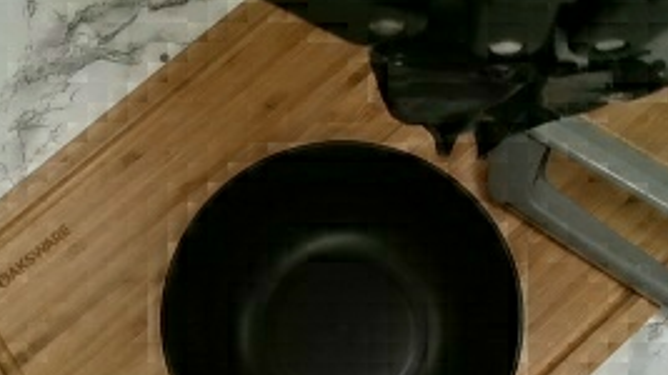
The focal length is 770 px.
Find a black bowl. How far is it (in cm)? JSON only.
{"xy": [341, 293], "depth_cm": 42.2}
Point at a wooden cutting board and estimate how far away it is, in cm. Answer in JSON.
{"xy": [46, 276], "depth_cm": 43.5}
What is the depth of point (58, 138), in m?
0.47
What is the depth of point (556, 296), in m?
0.42
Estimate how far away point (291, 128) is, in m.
0.45
